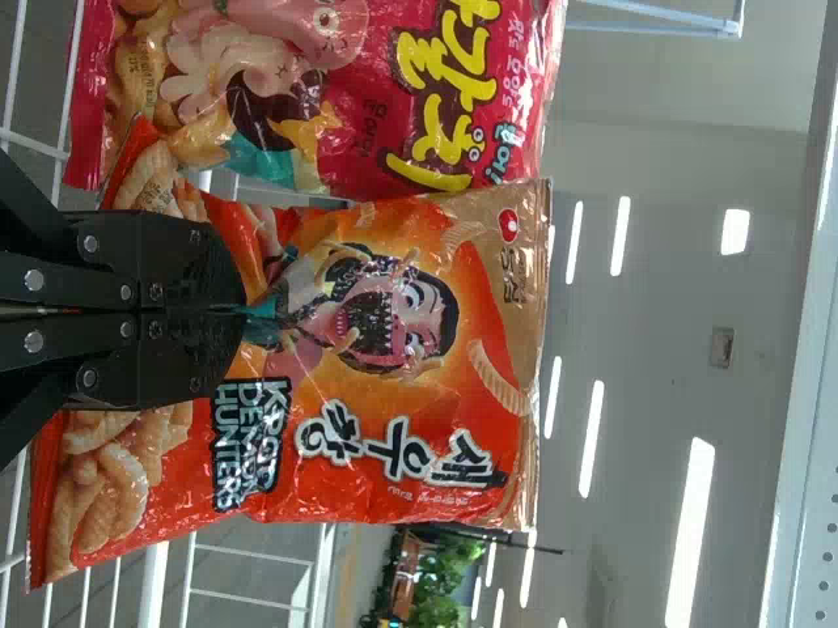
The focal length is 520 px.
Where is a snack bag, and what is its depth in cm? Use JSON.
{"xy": [350, 98], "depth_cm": 22.1}
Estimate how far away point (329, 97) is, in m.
0.221
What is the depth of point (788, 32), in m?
1.229
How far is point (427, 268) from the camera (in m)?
0.204
